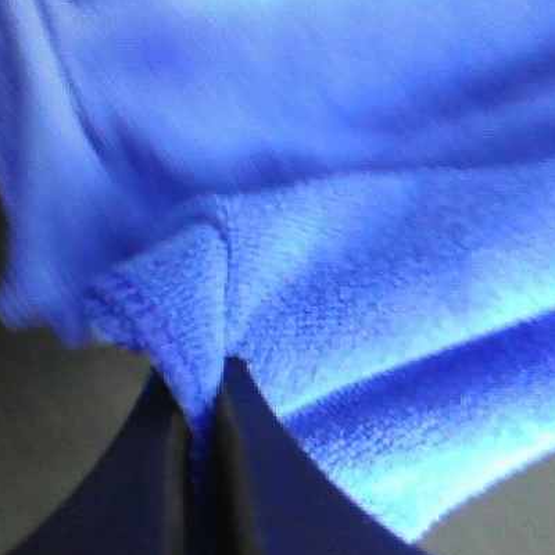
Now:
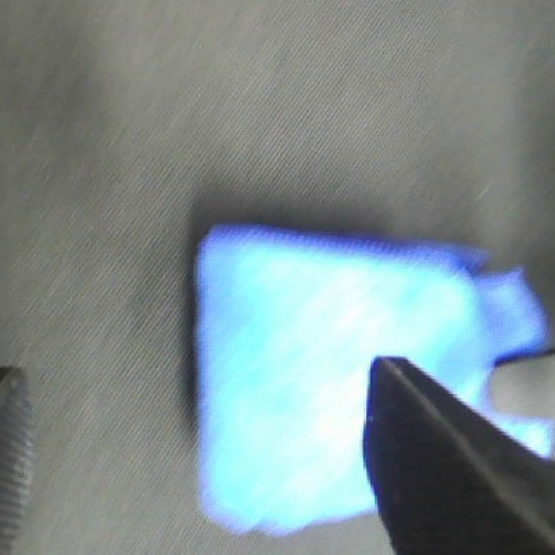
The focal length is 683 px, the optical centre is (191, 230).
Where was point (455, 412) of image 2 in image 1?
on the gripper
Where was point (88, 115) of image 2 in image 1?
out of view
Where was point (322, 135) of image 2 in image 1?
out of view
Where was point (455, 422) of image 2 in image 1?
on the gripper
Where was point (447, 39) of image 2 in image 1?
out of view
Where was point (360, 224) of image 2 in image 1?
out of view
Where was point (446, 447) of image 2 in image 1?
on the gripper
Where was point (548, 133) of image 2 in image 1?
out of view
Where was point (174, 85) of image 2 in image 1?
out of view
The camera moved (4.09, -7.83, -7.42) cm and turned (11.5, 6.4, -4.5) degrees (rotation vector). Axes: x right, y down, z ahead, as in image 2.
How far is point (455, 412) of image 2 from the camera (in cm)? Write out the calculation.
Same point in image 1: it moves with the camera, so can't triangulate
Estimated depth ≈ 9.6 cm
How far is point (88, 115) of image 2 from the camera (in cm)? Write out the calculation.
Same point in image 1: out of view, so can't triangulate
Estimated depth ≈ 26.2 cm
